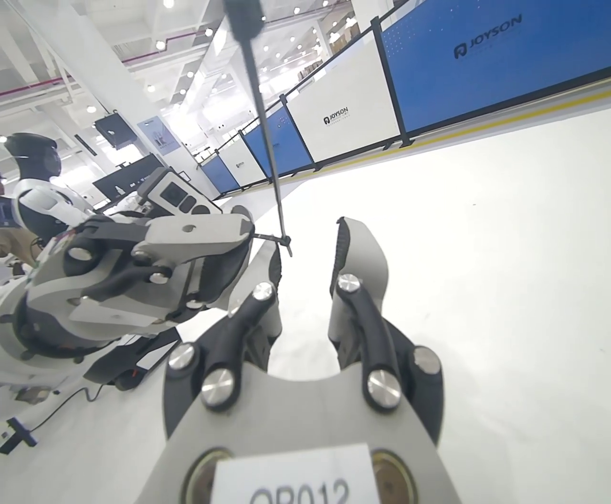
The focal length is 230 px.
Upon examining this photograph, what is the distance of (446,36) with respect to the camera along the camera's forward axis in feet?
5.572

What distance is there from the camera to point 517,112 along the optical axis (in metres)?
1.708

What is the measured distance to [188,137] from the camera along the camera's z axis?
701.8 cm

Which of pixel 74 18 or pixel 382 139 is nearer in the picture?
pixel 382 139

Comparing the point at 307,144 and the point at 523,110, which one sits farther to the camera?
the point at 307,144

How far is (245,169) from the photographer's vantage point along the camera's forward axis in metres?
4.463

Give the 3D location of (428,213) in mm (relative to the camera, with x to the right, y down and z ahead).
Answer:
(176, -40, 316)

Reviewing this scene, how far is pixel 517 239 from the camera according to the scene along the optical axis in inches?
8.53

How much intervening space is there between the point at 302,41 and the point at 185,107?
172.32 inches

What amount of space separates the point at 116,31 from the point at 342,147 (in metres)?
6.731

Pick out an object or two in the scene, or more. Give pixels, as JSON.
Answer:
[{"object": "thin black plastic zip tie", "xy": [265, 129]}]

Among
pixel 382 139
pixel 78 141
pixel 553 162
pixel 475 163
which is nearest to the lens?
pixel 553 162

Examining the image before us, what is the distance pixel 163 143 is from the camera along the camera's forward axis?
15.637 feet

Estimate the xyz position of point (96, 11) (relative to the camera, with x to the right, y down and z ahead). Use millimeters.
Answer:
(-4641, -4968, 4542)

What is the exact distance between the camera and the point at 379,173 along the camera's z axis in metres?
0.520

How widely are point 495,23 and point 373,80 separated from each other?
3.092 feet

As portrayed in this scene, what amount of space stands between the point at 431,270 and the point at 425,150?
2218 millimetres

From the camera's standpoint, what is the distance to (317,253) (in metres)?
0.375
